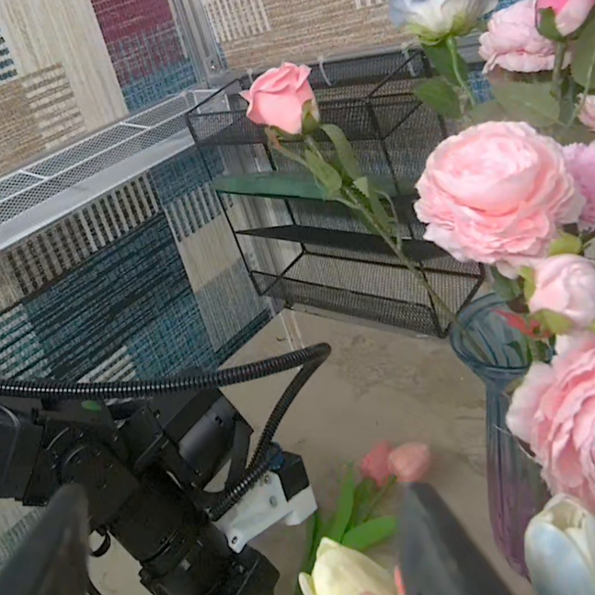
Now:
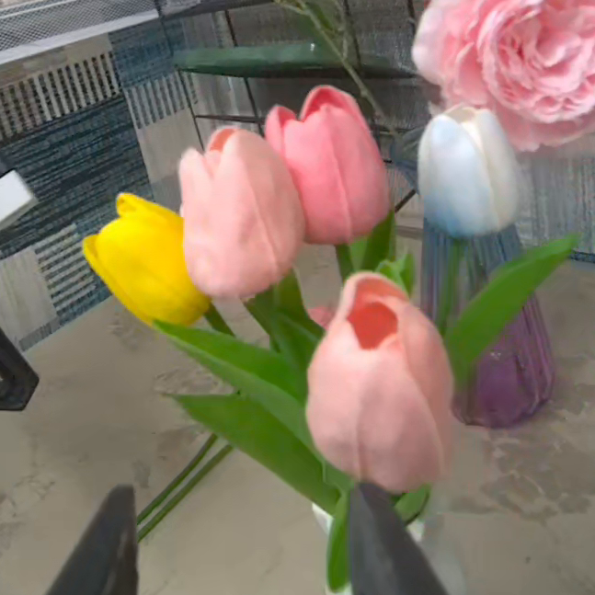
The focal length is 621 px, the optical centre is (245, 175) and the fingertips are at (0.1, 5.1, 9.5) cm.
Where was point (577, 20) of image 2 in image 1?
out of view
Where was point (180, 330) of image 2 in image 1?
out of view
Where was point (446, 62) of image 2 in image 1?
[543, 443]
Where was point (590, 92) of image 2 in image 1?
out of view
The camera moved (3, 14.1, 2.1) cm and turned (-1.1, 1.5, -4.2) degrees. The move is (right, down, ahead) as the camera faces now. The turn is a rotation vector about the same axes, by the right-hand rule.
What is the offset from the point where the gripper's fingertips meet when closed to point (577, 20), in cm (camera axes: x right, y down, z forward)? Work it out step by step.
Same point in image 1: out of view, so can't triangulate
Estimated depth ~ 21.2 cm
Right of the camera ~ 11.4 cm
Down from the camera ~ -4.9 cm
From the fingertips = (right, down, depth) - fingertips = (11.4, -4.9, 21.2) - (0.1, 5.1, 9.5) = (11.3, -10.0, 11.7) cm
Would closing now pinch that exact spot? no
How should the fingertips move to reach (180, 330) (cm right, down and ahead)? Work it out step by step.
Same point in image 1: out of view, so can't triangulate
Estimated depth ~ 19.8 cm
Right of the camera ~ -2.1 cm
Down from the camera ~ 4.6 cm
From the fingertips = (right, down, depth) - fingertips = (-2.1, 4.6, 19.8) - (0.1, 5.1, 9.5) = (-2.2, -0.5, 10.3) cm
Would closing now pinch that exact spot? no
